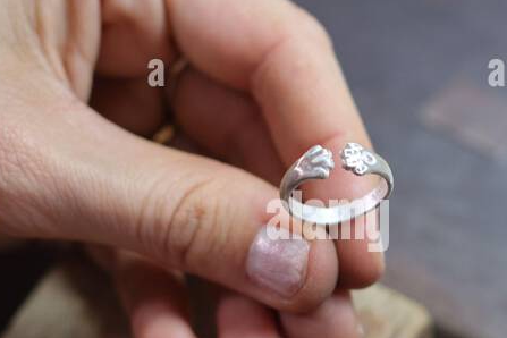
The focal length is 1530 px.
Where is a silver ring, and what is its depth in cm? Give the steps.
Location: (322, 170)
Opposite edges: (278, 193), (393, 172)
Size in the image = √((393 - 278)² + (193 - 172)²) = 117 px
True size ≈ 2.0 cm
Depth = focal length · true size / size in the image = 1530 · 2.0 / 117 = 26.2 cm
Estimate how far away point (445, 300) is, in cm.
30.9
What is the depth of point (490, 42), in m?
0.366
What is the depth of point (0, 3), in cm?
29.2
